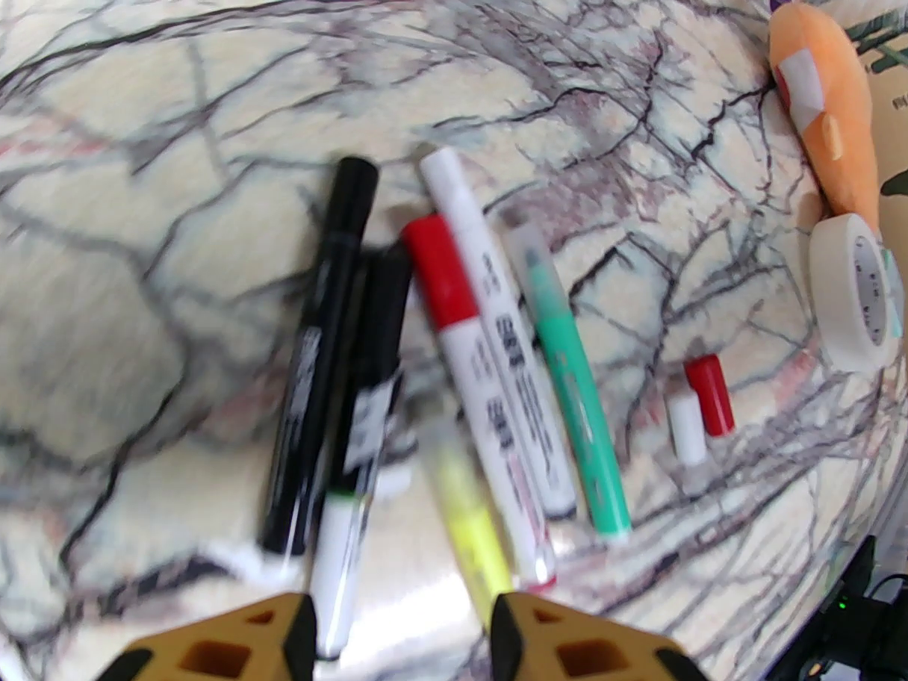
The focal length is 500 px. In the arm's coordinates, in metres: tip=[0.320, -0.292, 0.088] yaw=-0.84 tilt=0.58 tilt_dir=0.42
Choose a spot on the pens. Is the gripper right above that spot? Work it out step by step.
Pens: at (493, 336)
Where the gripper would land: (341, 526)
Error right in the image ≈ 0.050 m
Error up in the image ≈ 0.062 m
Image right, in the arm's axes = (cos(yaw), sin(yaw)) = (cos(-0.84), sin(-0.84)) = (0.667, -0.745)
Image up, in the arm's axes = (-sin(yaw), cos(yaw)) = (0.745, 0.667)
Move = error right × image right + error up × image up = 0.050 × (0.667, -0.745) + 0.062 × (0.745, 0.667) = (0.080, 0.004) m
Goal = tip + move = (0.320, -0.292) + (0.080, 0.004) = (0.400, -0.288) m
Distance to move = √(0.080² + 0.004²) = 0.080 m
Lined up (within 0.02 m)? 0.080 ≥ 0.02, so no
